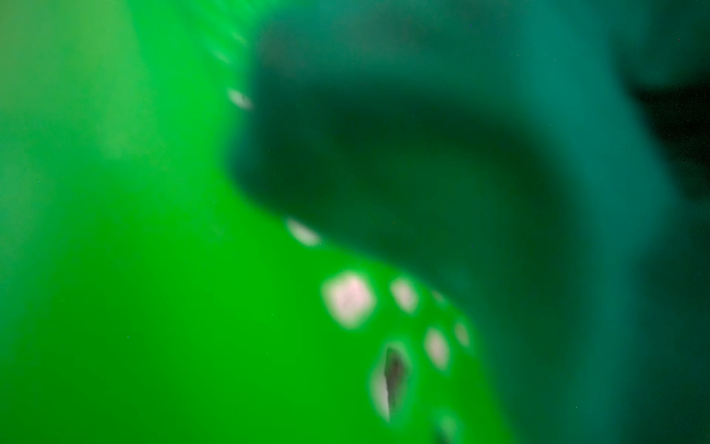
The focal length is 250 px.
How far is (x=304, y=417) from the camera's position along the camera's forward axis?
6.1cm

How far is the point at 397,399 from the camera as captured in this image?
0.070m

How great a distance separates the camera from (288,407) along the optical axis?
0.201 ft

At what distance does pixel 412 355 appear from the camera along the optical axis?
79 mm

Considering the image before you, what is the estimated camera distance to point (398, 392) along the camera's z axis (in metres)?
0.072

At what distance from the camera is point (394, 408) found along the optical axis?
0.069 metres

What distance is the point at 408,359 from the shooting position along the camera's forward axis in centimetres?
7.8

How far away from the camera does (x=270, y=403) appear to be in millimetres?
61
